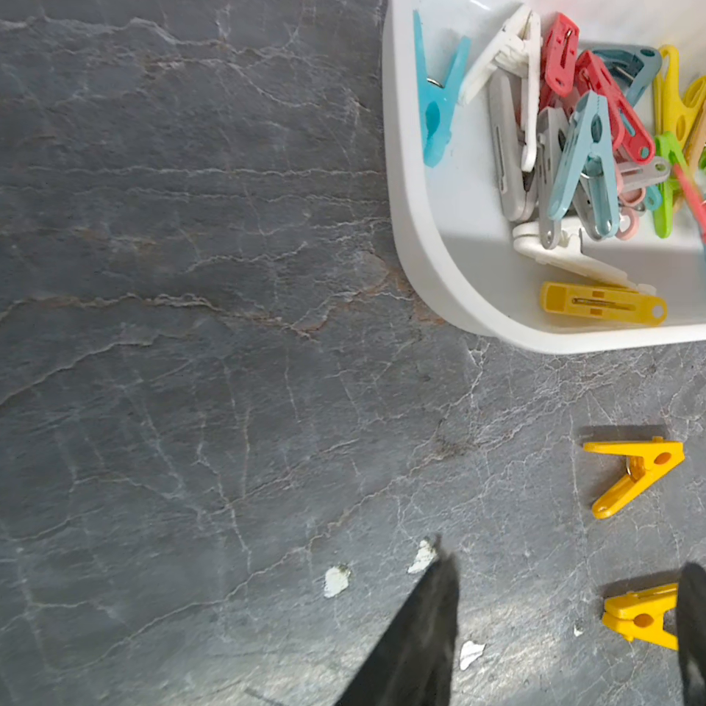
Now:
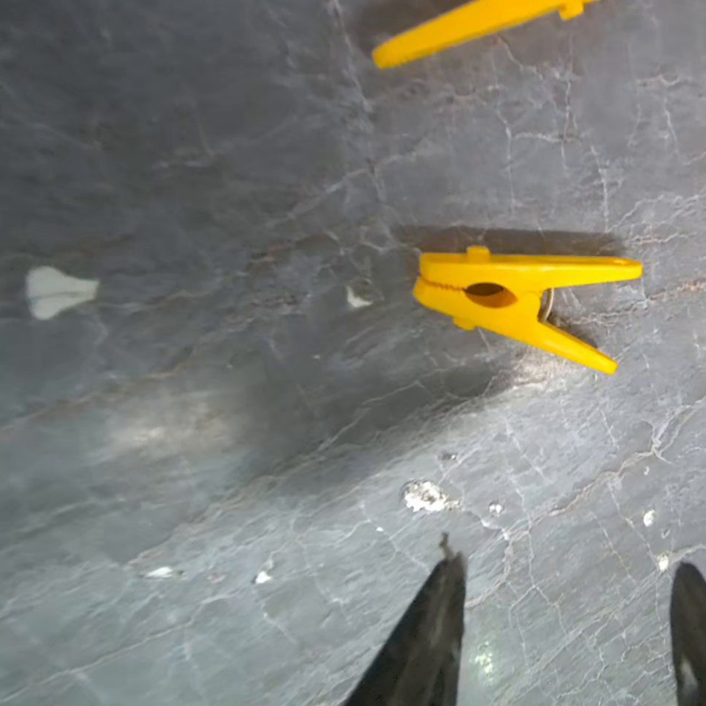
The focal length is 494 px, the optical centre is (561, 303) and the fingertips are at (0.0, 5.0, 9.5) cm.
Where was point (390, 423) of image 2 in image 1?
out of view
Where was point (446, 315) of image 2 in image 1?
[620, 634]
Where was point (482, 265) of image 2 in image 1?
[638, 604]
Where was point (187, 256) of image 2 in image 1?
[517, 623]
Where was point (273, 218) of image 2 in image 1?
[549, 595]
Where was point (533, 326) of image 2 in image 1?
[661, 634]
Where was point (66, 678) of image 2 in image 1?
out of view
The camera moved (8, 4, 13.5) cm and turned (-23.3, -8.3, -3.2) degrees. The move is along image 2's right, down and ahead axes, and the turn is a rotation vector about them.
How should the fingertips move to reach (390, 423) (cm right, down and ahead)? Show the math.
Match in image 1: out of view, so can't triangulate
Depth ≈ 11.8 cm
Right of the camera ≈ -4.1 cm
Down from the camera ≈ 2.7 cm
Offset = (right, down, depth) - fingertips = (-4.1, 2.7, 11.8) - (0.0, 5.0, 9.5) = (-4.1, -2.3, 2.3) cm
Between the fingers? no
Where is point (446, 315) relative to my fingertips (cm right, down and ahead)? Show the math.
Match in image 1: (620, 634)
Lens distortion: small
With the camera's turn undone = (620, 634) rotated by (23.3, 8.3, 3.2) degrees = (669, 403)
Disparity in x = 669 - 446 = 223 px
Pixels from centre = 669 - 561 = 108 px
Depth = (focal length * move right - pixels from centre * move ahead) / disparity = (494 * 8 - 108 * 13.5) / 223 = (3952 - 1458) / 223 = 2494 / 223 = 11.2 cm
Right of the camera = (x - centre x) * depth / focal length = (446 - 561) * 11.2 / 494 = -2.6 cm
Down from the camera = (y - centre y) * depth / focal length = (315 - 303) * 11.2 / 494 = 0.3 cm
Offset = (right, down, depth) - fingertips = (-2.6, 0.3, 11.2) - (0.0, 5.0, 9.5) = (-2.6, -4.7, 1.7) cm
Between the fingers? no
